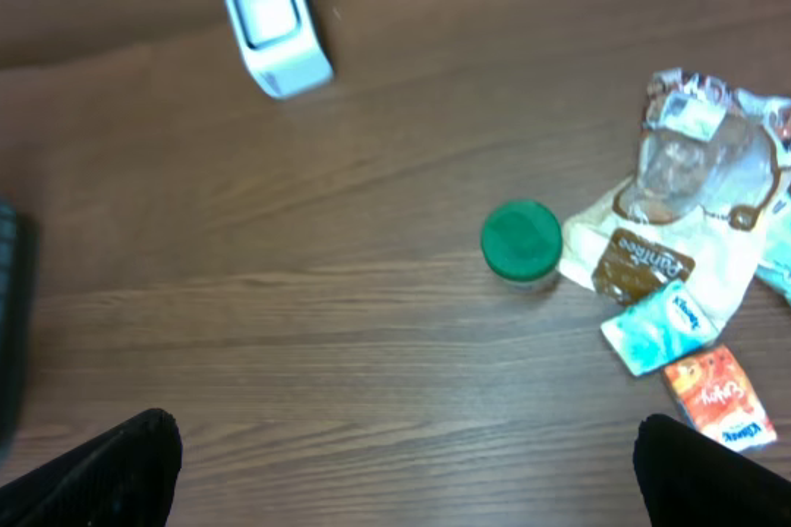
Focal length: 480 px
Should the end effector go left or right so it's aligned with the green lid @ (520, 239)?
Right
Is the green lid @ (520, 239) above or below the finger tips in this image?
Above
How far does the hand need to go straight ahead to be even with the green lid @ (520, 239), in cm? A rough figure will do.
28 cm
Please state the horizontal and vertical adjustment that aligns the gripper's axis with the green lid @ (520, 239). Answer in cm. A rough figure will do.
9 cm to the right, 7 cm down
